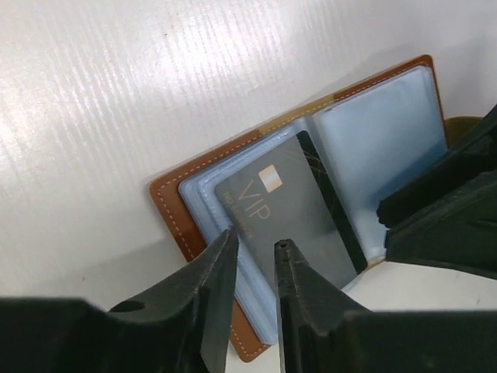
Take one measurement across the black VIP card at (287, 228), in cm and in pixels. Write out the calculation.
Real size ≈ 5.2 cm
Edges: (249, 250), (338, 200)
Size in the image = √((338 - 249)² + (250 - 200)²) = 102 px
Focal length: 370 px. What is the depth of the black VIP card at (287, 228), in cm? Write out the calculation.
Distance from the camera = focal length · real size / size in the image = 370 · 5.2 / 102 = 18.9 cm
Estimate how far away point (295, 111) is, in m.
0.183
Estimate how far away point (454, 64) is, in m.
0.227
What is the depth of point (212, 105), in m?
0.166
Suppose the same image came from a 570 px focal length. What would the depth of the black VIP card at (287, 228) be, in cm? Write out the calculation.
Distance from the camera = focal length · real size / size in the image = 570 · 5.2 / 102 = 29.1 cm
